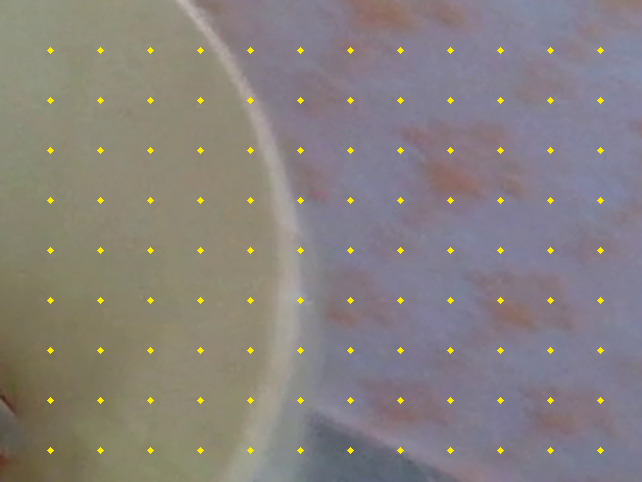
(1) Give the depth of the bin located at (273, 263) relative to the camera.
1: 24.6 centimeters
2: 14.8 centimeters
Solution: 1
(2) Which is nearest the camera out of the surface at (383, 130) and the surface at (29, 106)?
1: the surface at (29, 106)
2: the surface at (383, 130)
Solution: 1
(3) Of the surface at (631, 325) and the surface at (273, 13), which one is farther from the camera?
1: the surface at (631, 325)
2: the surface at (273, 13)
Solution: 1
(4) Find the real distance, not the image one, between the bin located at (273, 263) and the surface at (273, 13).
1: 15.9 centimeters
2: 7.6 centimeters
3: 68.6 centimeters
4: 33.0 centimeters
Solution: 1
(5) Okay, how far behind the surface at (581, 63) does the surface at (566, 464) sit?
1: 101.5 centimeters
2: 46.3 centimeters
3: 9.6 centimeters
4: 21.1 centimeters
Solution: 4
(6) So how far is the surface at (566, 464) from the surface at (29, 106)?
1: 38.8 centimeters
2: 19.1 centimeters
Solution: 1
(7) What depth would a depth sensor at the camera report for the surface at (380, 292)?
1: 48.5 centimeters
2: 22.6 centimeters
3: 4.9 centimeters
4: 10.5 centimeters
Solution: 1
